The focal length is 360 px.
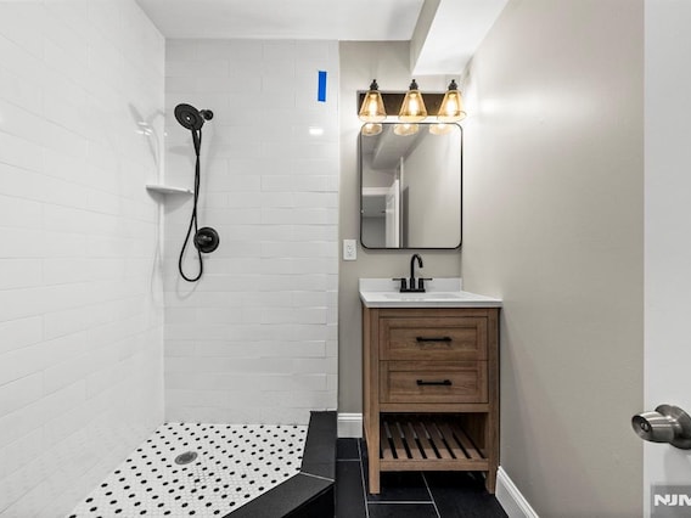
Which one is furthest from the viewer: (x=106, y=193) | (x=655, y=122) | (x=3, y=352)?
(x=106, y=193)

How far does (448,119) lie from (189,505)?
2.32m

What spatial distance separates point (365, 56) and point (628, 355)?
6.70ft

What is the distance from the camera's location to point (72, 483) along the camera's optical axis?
1.41 m

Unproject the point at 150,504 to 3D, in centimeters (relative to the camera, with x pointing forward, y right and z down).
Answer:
(141, -77, 96)

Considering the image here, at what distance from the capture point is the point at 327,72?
2.19 metres

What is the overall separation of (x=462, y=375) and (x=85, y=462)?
1660mm

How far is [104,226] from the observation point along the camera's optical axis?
1609 millimetres

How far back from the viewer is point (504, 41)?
64.0 inches

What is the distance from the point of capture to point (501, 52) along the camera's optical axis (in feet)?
5.42

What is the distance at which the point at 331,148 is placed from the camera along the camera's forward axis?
7.22 feet

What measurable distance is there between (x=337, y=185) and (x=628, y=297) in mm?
1572

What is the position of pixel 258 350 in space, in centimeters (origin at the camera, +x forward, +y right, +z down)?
(218, -53, 55)

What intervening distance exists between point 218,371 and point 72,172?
131 centimetres

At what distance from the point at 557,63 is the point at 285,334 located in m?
1.82

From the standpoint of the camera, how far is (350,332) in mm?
2255

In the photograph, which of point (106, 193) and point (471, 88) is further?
point (471, 88)

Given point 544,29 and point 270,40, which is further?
point 270,40

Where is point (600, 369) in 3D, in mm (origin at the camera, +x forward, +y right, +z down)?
(1059, 729, 316)

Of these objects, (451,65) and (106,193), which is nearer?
(106,193)

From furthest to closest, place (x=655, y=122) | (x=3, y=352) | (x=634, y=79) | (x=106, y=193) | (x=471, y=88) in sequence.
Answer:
(x=471, y=88), (x=106, y=193), (x=3, y=352), (x=634, y=79), (x=655, y=122)

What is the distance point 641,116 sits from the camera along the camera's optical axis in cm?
89

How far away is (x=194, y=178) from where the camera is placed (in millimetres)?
2149
